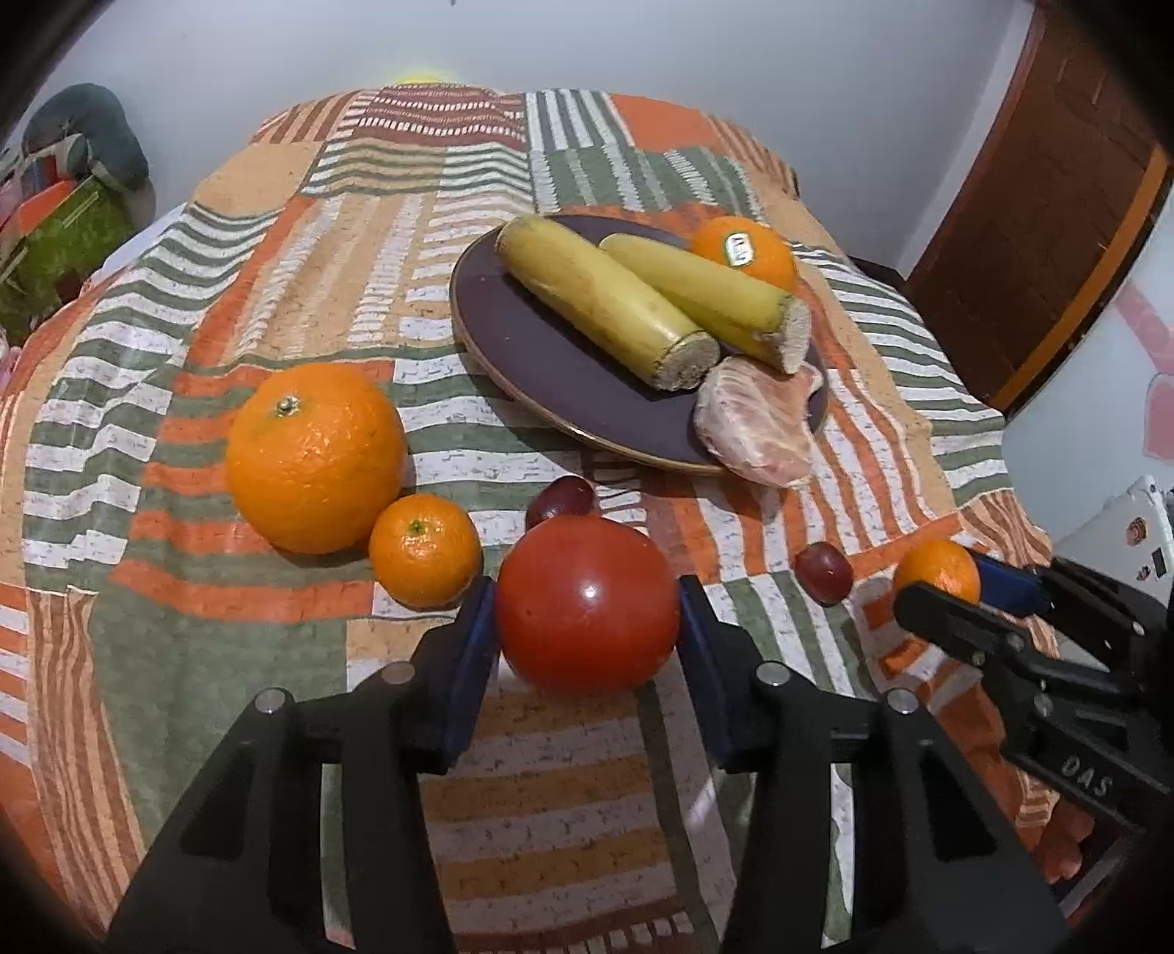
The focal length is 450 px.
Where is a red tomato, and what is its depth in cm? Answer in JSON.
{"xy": [588, 601], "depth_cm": 9.5}
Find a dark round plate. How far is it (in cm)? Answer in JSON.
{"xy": [523, 346], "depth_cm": 18.4}
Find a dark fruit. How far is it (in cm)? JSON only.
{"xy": [821, 568], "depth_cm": 15.5}
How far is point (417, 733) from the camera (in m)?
0.065
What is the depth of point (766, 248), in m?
0.200
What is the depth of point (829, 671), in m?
0.140
